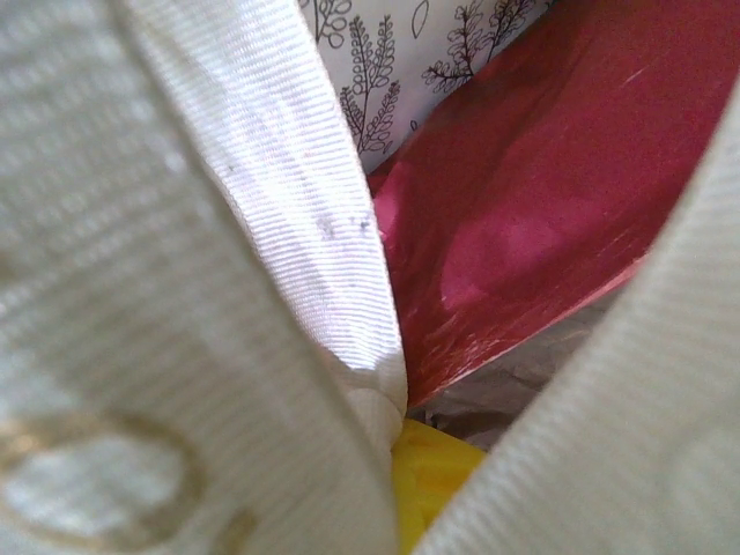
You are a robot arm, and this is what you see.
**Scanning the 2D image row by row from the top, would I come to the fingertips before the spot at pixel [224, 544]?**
yes

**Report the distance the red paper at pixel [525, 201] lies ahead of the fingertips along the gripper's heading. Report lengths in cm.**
approximately 0.7cm

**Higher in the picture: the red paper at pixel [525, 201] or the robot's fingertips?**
the red paper at pixel [525, 201]

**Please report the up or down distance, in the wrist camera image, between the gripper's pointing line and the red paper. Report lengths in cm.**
up: 5.0cm

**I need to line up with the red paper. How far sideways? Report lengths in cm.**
right: 2.5cm

